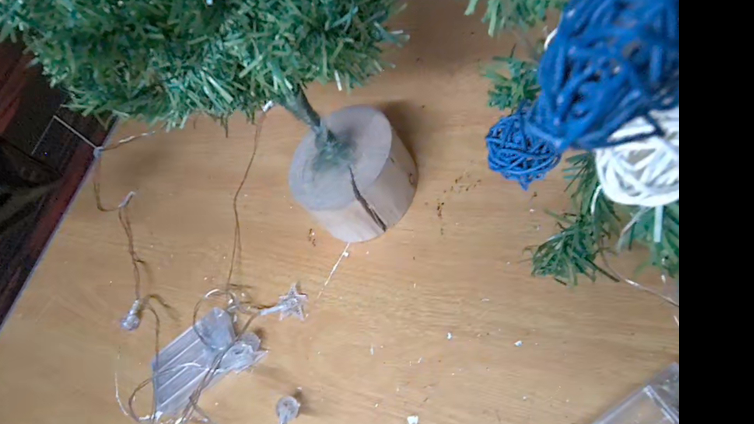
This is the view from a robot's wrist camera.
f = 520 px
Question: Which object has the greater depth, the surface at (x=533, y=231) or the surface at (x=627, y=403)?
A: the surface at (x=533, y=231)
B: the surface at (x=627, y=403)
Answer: A: the surface at (x=533, y=231)

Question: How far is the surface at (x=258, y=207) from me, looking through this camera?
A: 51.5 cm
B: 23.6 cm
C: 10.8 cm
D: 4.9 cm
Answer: A: 51.5 cm

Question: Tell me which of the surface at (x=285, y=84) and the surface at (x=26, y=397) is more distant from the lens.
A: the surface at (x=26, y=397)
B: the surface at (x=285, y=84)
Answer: A: the surface at (x=26, y=397)

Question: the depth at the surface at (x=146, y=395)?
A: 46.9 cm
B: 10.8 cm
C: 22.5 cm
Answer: A: 46.9 cm

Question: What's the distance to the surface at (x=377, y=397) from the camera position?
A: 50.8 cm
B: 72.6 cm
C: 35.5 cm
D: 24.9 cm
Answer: C: 35.5 cm

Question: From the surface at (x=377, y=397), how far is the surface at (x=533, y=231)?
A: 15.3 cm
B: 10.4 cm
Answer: A: 15.3 cm

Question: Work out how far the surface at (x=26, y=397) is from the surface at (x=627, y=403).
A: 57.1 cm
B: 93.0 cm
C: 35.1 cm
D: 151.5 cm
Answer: A: 57.1 cm

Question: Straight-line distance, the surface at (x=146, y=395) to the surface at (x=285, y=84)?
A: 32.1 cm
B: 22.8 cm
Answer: A: 32.1 cm

